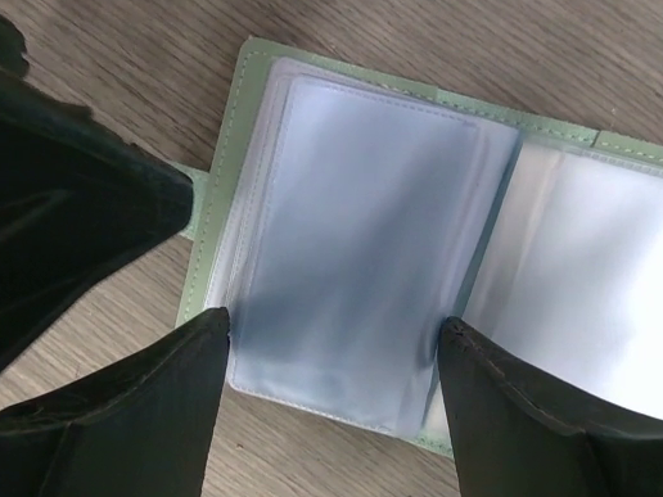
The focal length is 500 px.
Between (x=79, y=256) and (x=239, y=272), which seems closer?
(x=79, y=256)

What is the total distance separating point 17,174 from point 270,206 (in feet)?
0.25

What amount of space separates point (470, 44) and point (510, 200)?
0.146 feet

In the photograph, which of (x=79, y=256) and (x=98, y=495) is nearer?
(x=98, y=495)

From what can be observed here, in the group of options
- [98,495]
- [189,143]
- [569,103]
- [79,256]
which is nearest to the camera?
[98,495]

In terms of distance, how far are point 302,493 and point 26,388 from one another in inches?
4.21

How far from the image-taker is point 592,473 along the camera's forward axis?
0.06 meters

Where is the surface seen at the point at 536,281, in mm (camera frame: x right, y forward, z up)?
(57, 139, -9)

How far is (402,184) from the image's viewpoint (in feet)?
0.45

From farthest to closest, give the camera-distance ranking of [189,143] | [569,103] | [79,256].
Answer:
[189,143]
[569,103]
[79,256]

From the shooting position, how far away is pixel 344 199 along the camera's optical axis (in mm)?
141

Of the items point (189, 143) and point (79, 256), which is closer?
point (79, 256)

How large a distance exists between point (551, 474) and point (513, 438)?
1.5cm

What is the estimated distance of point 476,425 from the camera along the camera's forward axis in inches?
4.18

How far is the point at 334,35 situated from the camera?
14.5 cm

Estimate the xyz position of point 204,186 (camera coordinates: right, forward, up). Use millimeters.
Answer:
(-39, 157, 19)

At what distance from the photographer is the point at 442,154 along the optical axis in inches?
5.32

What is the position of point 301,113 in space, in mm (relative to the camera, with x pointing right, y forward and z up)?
(-8, 141, 37)

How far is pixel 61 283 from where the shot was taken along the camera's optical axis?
0.09m

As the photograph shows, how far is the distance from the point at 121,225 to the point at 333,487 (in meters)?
0.12

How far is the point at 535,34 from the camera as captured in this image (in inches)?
5.34

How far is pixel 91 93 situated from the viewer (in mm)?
160

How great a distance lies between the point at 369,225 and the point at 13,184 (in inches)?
3.46
